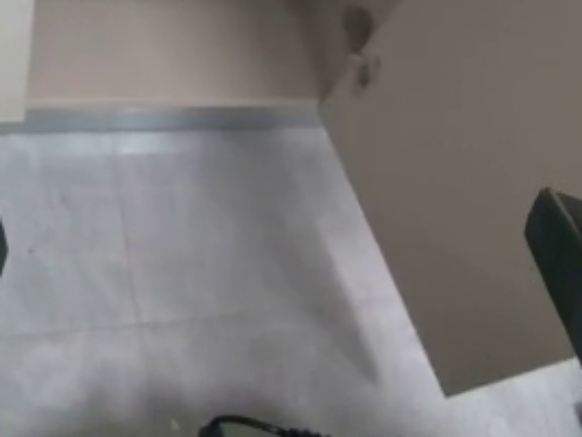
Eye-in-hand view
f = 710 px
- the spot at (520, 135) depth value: 62.6 centimetres
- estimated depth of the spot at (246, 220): 93.1 centimetres
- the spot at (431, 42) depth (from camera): 70.7 centimetres
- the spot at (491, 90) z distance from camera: 64.5 centimetres
